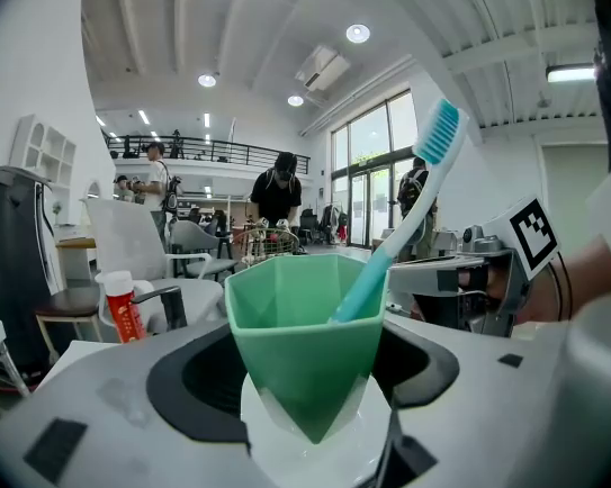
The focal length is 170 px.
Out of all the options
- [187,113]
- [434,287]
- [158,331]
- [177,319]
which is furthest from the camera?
[187,113]

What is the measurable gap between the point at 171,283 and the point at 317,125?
22.207 feet

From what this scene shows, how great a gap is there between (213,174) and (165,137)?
2.156m

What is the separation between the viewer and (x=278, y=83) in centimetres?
443.4

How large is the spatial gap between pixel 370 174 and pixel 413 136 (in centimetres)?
169.1

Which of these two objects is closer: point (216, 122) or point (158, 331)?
point (158, 331)

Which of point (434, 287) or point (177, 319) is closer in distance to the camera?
point (434, 287)

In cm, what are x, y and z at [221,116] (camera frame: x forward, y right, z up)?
(474.5, -303.0, 453.3)

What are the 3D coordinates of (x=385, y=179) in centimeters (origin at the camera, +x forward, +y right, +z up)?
(442.2, 231.1, 184.7)

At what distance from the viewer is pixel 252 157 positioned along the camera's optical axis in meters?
5.629

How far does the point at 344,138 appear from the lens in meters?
5.401

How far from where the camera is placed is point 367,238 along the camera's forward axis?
5142 millimetres

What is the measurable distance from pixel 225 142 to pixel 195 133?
123.0 centimetres

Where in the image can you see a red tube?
(119, 304)

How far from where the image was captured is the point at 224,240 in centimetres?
149.5

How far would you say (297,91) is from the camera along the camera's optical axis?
483.5 cm

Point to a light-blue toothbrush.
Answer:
(403,227)

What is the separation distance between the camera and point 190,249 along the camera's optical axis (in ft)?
4.240

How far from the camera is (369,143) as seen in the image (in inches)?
180.88

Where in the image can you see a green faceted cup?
(307, 335)
